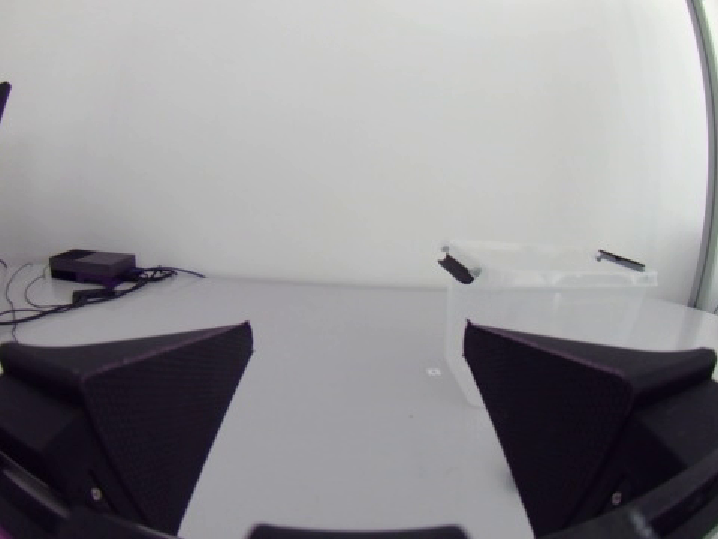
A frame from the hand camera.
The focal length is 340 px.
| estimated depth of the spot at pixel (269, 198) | 75.2 centimetres |
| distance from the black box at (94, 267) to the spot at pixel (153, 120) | 38.8 centimetres |
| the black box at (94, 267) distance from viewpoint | 61.8 centimetres |
